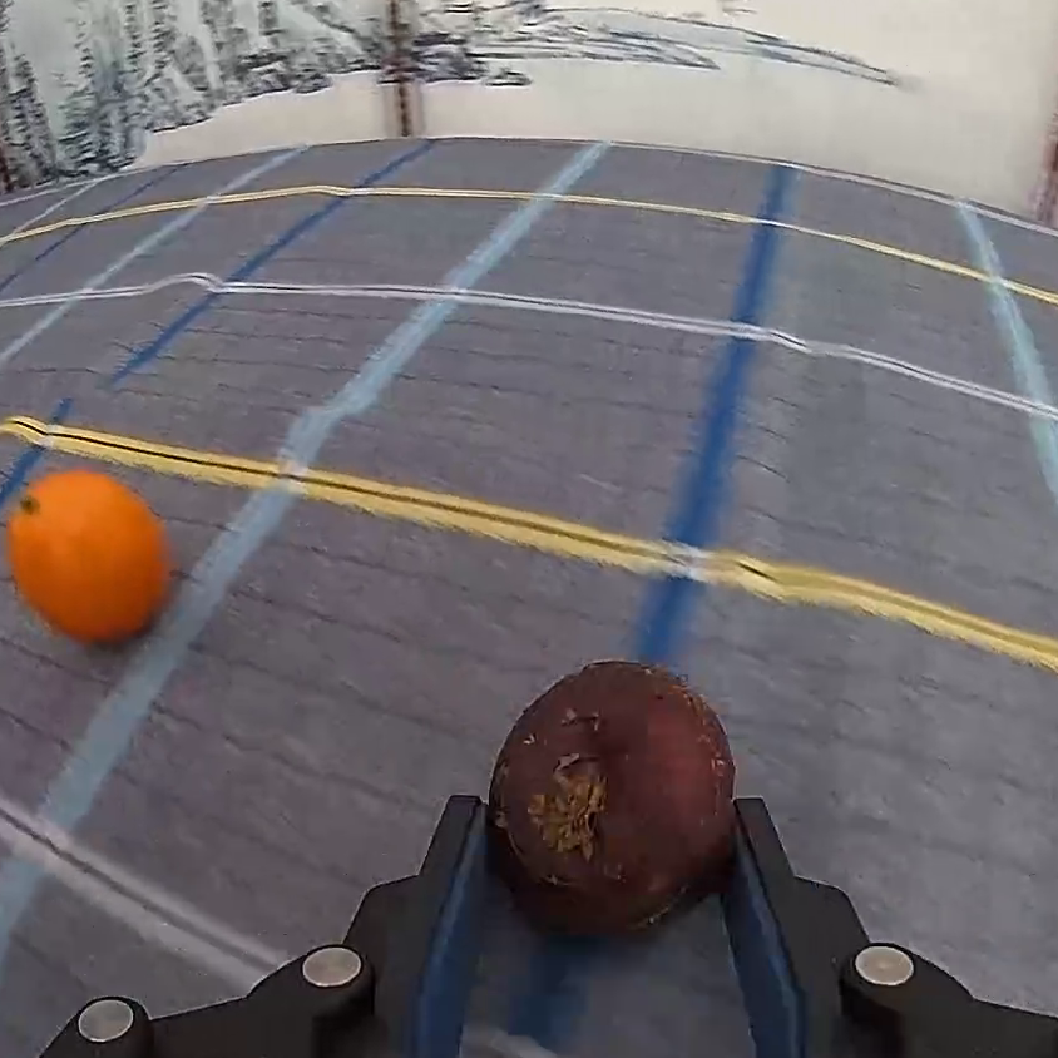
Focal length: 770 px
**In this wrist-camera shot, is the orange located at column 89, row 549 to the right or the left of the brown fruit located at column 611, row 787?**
Left

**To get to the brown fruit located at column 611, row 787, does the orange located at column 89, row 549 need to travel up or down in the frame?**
Down

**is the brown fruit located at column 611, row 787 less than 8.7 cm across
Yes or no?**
Yes

